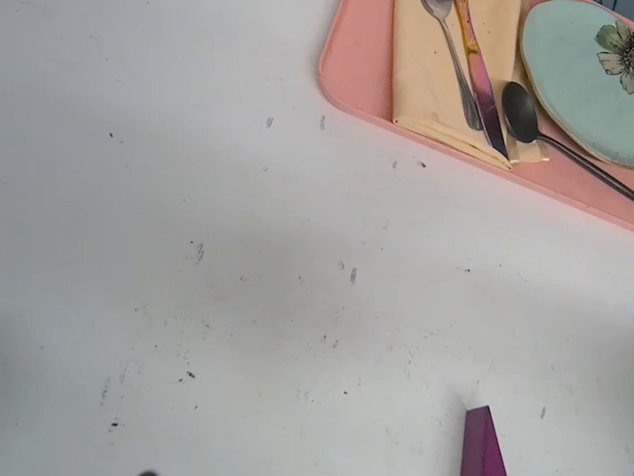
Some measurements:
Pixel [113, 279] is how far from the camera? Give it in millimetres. ~296 millimetres
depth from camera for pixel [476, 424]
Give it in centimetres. ~28.4 centimetres
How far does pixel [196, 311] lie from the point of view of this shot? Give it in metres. ~0.297 metres
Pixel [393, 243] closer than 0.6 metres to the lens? yes
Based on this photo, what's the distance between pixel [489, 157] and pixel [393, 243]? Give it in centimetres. ~11.1 centimetres
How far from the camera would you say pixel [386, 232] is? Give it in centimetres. ~34.1 centimetres
